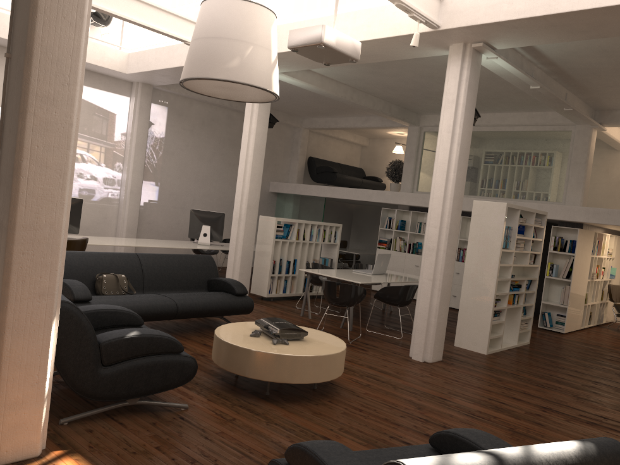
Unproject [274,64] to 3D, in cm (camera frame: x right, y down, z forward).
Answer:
(-48, -225, 754)

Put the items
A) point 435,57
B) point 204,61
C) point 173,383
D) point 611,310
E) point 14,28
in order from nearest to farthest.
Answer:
point 14,28 → point 173,383 → point 204,61 → point 435,57 → point 611,310

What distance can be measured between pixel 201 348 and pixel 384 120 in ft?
37.1

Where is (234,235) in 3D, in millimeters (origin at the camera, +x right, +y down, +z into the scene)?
(-1607, 67, 11979)

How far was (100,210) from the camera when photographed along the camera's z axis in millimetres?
14924

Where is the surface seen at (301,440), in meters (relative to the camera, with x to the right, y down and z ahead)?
(-0.08, 1.95, 5.27)

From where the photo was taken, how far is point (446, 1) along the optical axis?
26.5 feet

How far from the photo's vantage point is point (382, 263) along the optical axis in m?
12.2

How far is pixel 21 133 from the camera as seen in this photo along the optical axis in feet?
13.1

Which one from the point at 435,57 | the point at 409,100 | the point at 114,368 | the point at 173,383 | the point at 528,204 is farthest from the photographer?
the point at 409,100

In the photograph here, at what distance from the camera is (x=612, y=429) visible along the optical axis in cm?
668

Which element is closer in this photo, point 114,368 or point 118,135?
point 114,368

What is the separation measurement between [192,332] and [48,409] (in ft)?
14.7

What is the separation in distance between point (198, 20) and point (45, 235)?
171 inches

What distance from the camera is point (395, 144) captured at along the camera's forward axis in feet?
71.4

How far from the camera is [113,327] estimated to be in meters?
6.24

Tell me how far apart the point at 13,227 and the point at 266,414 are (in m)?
3.12

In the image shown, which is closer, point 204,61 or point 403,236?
point 204,61

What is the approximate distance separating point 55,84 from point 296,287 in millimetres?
9540

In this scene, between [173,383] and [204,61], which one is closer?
[173,383]

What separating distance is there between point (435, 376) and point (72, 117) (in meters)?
6.02

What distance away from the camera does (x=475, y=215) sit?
10177 millimetres

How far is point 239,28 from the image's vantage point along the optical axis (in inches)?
282
